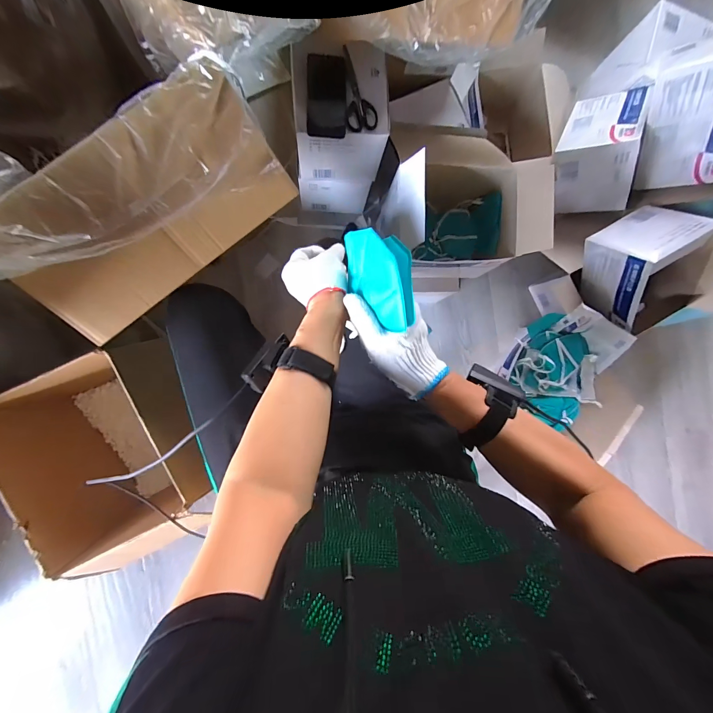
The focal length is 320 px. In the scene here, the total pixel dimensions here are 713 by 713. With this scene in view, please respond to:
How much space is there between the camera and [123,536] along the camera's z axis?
0.66 m

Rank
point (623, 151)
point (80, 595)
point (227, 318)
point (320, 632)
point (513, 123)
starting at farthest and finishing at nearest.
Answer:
point (80, 595)
point (513, 123)
point (623, 151)
point (227, 318)
point (320, 632)

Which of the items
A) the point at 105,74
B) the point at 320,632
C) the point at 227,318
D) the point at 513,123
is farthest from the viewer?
the point at 513,123

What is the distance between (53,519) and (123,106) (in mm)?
750

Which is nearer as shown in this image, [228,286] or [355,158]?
[355,158]

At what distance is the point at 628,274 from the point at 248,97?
1194mm

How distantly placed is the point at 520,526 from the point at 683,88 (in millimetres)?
1079

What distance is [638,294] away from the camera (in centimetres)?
80.9

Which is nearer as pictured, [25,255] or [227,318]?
[25,255]

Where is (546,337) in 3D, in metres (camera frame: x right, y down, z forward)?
(0.540, -0.054, 0.901)

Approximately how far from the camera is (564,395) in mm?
938

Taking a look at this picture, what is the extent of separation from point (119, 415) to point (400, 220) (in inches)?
34.81

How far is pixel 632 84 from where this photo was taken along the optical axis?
0.89 metres

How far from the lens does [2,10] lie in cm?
51.0

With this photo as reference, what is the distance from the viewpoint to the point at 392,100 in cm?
90.9

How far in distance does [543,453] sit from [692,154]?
3.292 ft

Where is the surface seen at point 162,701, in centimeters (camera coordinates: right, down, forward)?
(-8.7, 15.5, 14.3)

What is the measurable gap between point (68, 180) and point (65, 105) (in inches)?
15.29

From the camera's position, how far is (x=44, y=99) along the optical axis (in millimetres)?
584

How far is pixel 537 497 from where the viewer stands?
0.34 meters

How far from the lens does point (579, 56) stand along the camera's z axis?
1.13 meters

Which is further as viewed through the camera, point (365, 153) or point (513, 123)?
point (513, 123)

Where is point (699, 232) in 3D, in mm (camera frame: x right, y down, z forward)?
(800, -289, 740)
